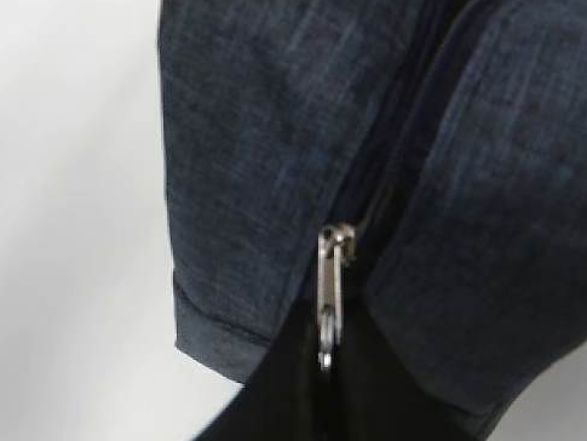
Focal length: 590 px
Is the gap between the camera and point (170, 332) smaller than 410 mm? Yes.
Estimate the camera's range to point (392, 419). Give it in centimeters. 7.6 cm.
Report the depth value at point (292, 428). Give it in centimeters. 7.5 cm.
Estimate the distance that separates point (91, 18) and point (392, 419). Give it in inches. 15.5 in.
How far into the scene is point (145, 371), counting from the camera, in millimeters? 291 mm.
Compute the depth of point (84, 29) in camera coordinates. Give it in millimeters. 401 mm.
